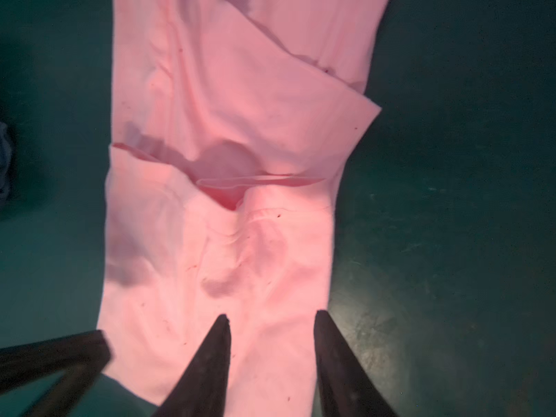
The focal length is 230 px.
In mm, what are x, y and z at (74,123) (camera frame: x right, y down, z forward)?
(-211, -82, 227)

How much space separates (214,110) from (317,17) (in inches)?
3.67

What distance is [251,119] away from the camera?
171 millimetres

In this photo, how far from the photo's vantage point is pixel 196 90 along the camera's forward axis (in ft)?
0.579

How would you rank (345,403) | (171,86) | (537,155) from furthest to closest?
(171,86) → (537,155) → (345,403)

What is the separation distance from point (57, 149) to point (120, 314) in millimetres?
179

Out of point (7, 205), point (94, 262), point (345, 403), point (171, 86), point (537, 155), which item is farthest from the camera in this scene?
point (7, 205)

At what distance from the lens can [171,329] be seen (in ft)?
0.651

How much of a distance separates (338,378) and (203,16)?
22.0 cm

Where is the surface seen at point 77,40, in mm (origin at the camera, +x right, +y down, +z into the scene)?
(-201, -157, 216)

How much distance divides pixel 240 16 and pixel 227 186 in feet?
0.376

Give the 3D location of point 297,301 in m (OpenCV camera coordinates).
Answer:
(0.013, 0.061, 0.169)

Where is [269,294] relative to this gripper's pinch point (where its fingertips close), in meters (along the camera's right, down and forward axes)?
(0.000, 0.011, 0.074)

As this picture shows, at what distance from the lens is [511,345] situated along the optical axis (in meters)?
0.151

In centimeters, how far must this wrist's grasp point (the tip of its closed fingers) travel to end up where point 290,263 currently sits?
7.1

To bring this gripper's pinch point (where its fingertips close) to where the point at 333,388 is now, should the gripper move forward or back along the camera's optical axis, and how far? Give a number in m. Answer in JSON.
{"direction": "back", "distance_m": 0.023}

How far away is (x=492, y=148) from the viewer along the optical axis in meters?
0.142

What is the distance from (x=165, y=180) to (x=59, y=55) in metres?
0.194

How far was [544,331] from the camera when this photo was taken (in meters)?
0.146

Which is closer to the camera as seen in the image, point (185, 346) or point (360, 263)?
point (360, 263)

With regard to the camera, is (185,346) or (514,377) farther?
(185,346)

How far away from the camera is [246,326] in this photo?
181mm

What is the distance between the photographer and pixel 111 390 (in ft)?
0.815

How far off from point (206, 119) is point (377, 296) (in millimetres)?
175

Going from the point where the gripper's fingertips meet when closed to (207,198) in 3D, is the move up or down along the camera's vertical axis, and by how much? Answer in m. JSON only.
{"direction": "up", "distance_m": 0.053}

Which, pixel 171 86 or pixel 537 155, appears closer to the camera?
pixel 537 155

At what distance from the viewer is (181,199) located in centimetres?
17.6
